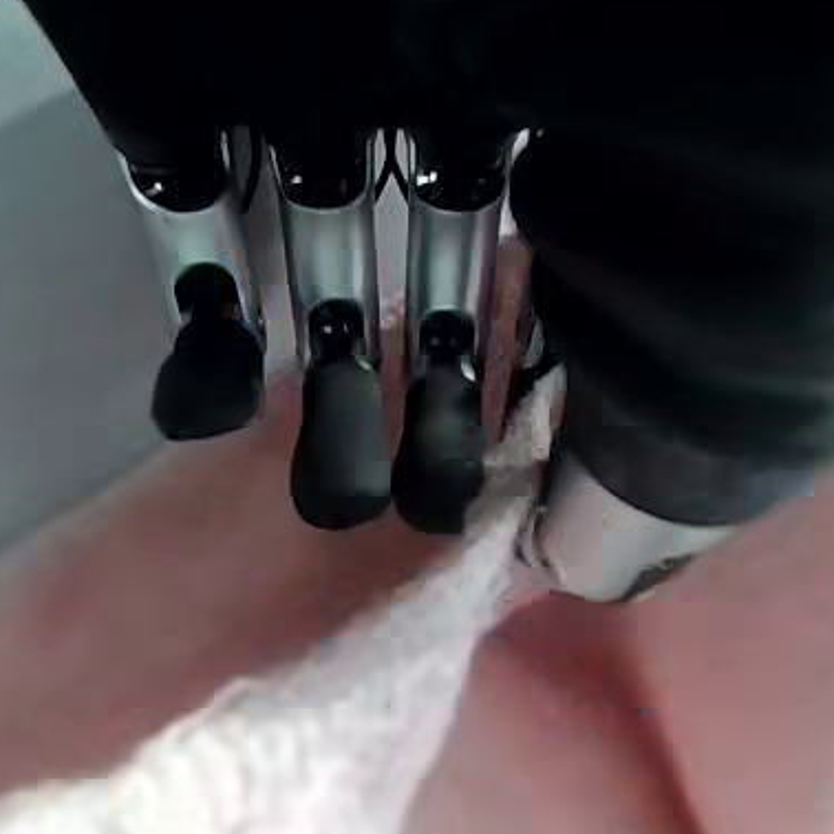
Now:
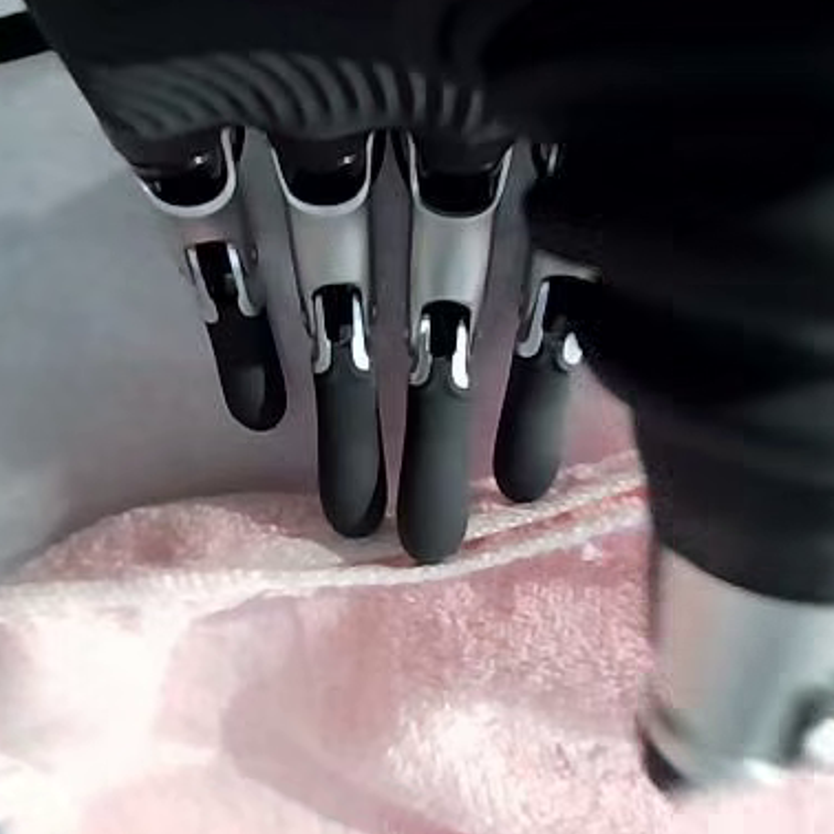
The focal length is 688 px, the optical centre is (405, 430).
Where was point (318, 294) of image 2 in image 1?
moved
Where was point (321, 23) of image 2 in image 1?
on the gripper
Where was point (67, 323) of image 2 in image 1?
out of view
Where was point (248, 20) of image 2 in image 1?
on the gripper
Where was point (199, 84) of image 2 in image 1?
on the gripper
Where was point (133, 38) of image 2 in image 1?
on the gripper
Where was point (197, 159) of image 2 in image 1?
on the gripper
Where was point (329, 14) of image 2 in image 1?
on the gripper
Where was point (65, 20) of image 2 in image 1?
on the gripper
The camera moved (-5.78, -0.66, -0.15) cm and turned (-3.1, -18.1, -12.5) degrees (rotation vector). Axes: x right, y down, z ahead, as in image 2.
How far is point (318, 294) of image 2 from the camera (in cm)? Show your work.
Match in image 1: it moved, so can't triangulate
Depth by eye ≈ 14.4 cm
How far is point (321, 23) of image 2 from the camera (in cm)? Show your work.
Match in image 1: it moves with the camera, so can't triangulate
Depth by eye ≈ 6.8 cm
